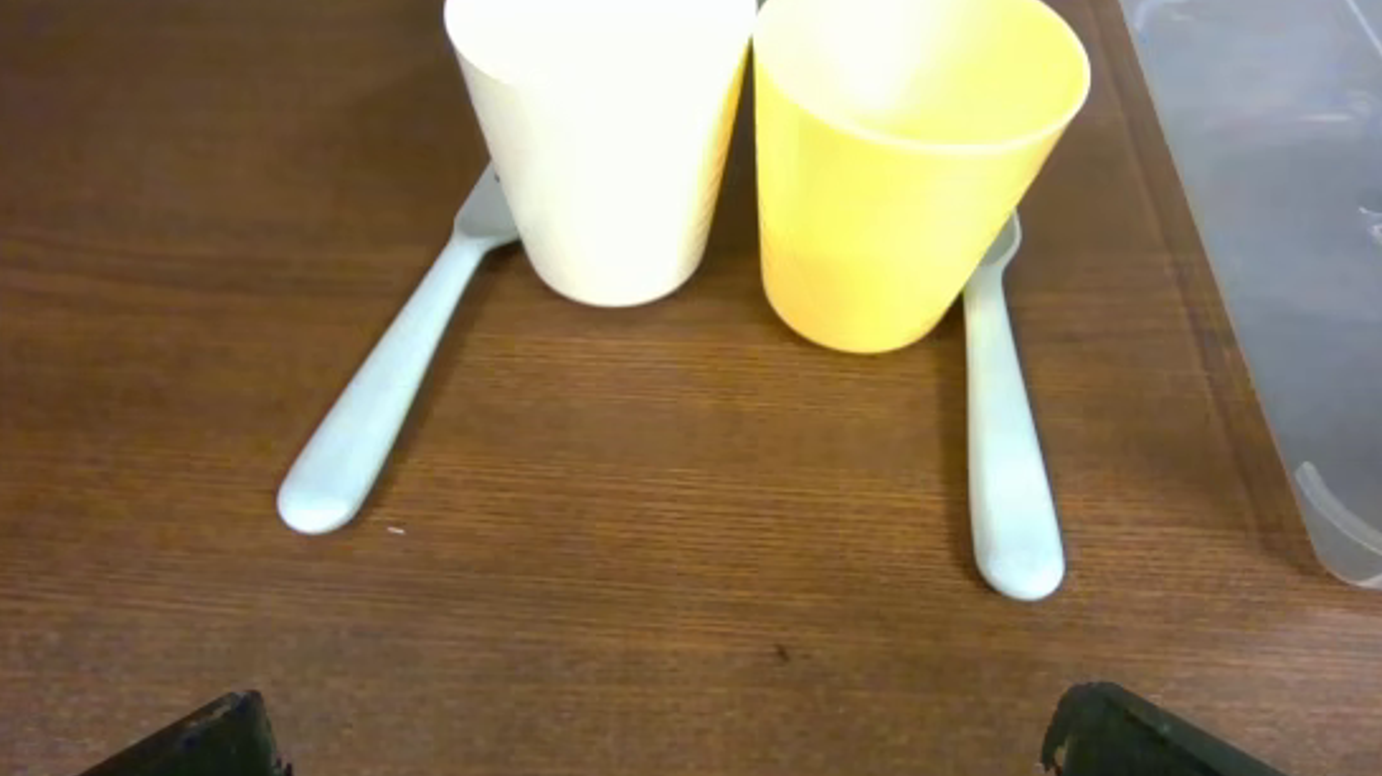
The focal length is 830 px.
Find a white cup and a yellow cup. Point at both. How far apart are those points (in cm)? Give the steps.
White cup: at (561, 54), depth ~ 21.9 cm
Yellow cup: at (921, 74), depth ~ 22.3 cm
Difference in the image plane ~ 9.8 cm
Depth difference = 22.3 - 21.9 = 0.4 cm
Total distance = sqrt(difference in the image plane**2 + depth difference**2) = sqrt(9.8**2 + 0.4**2) = 9.8 cm
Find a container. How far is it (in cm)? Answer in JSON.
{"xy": [1317, 79], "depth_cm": 32.2}
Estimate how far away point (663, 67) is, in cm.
17.9
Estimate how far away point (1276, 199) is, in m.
0.284
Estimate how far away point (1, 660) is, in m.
0.196
